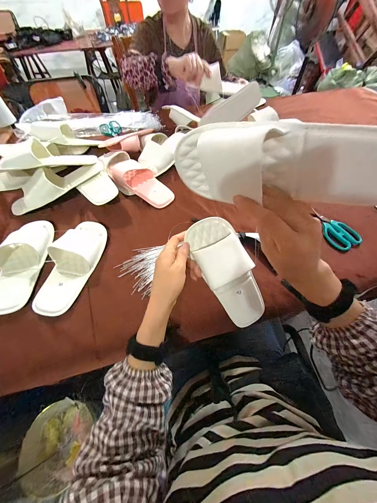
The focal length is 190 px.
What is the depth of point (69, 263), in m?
0.401
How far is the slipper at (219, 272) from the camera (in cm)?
35.2
